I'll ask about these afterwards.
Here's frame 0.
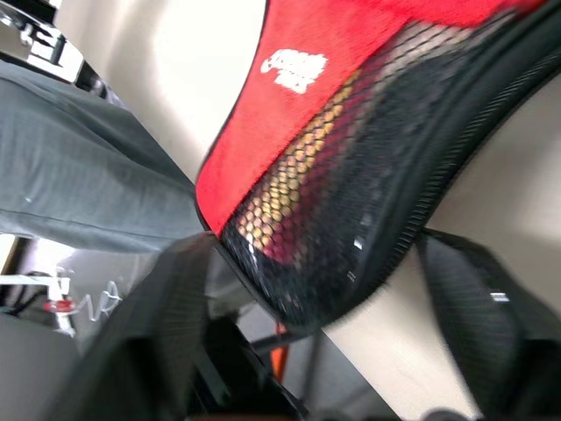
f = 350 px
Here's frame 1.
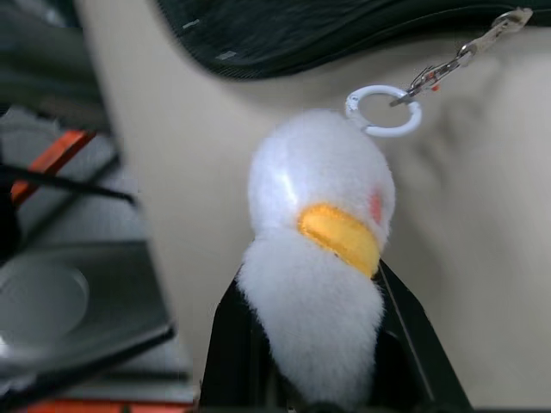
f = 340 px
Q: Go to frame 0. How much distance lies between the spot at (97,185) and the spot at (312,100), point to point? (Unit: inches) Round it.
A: 19 inches
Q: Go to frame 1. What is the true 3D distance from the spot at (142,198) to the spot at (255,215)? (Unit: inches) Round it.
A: 3 inches
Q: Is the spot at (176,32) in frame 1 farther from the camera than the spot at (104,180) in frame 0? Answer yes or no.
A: no
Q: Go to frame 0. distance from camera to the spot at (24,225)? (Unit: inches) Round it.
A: 19 inches
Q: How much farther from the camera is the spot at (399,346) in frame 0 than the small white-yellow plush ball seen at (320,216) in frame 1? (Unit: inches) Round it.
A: 2 inches
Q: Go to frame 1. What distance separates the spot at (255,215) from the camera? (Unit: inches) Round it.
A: 3 inches
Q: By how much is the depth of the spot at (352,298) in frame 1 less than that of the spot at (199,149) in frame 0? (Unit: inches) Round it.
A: 6 inches
